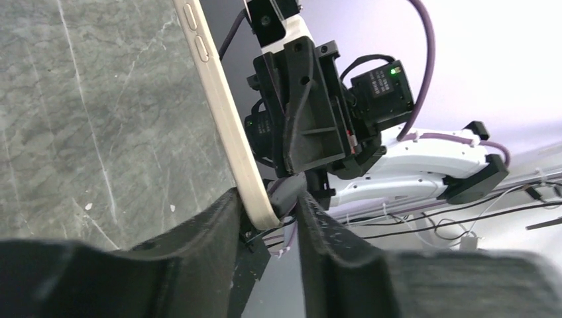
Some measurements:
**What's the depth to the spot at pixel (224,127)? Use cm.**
Looks like 13.1 centimetres.

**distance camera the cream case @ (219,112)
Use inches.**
I'd say 5.2 inches.

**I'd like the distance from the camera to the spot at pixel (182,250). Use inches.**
About 2.8 inches.

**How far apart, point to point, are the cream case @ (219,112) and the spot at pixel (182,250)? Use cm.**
Roughly 7.5 centimetres in a straight line.

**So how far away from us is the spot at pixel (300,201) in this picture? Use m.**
It's 0.126 metres away.

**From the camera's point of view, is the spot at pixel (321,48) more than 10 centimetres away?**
yes

